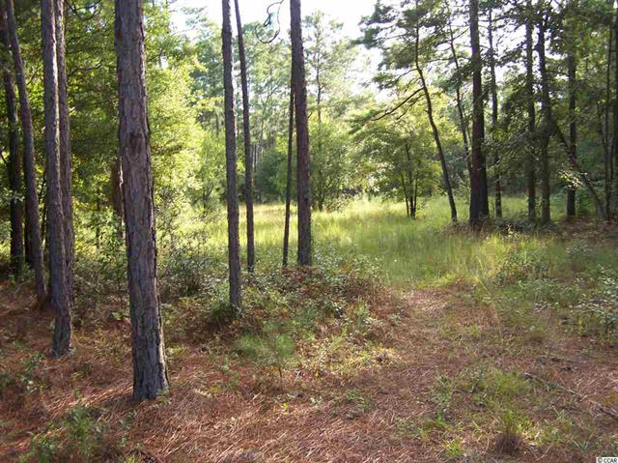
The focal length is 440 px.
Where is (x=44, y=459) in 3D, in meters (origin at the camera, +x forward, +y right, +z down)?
(3.19, -1.92, 1.65)

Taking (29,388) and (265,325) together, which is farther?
(265,325)

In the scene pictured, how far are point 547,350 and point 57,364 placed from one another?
561cm

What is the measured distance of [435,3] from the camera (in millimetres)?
14242

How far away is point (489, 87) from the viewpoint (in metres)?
13.4

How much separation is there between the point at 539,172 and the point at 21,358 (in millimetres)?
12636

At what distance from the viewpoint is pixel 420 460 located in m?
3.26

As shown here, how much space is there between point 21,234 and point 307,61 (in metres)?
20.6

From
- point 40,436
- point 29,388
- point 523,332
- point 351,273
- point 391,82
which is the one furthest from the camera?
point 391,82

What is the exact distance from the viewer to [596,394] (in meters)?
4.04

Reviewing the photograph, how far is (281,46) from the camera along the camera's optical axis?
2539 cm

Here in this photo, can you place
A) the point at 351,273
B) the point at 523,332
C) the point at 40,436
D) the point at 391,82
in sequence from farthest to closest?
the point at 391,82 > the point at 351,273 > the point at 523,332 > the point at 40,436

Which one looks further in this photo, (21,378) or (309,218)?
(309,218)

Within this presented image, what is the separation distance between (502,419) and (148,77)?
1147 cm

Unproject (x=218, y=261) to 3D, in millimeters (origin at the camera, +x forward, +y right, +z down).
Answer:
(9688, -1988, 659)

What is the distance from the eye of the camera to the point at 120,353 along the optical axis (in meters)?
5.28

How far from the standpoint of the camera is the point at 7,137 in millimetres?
9055

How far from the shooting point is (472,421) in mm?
3662

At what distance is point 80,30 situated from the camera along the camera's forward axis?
9.72 m

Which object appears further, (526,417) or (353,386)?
(353,386)

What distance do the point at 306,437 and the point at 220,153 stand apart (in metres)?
23.6

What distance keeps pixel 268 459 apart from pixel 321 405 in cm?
90

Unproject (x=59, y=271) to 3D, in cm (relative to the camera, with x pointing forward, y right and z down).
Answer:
(523, -297, 47)
